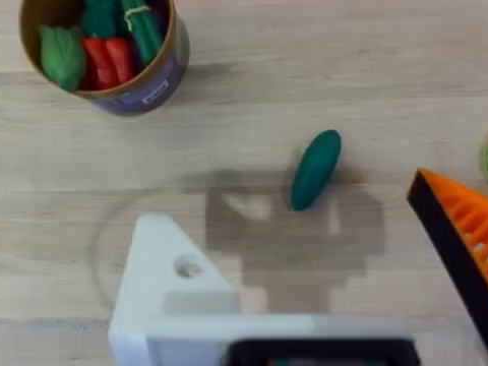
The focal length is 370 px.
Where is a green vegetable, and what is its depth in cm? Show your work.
Pixel: (315, 169)
Edge pixels: (296, 211), (333, 130)
Size in the image = sqrt((333 - 296)^2 + (211 - 130)^2) = 89 px
Physical size ≈ 9.1 cm
Distance from the camera = focal length * physical size / size in the image = 370 * 9.1 / 89 = 37.8 cm
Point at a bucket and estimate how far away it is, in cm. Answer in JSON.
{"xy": [106, 51], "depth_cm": 35.2}
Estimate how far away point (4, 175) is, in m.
0.429
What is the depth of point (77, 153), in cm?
43.2
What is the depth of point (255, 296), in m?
0.393
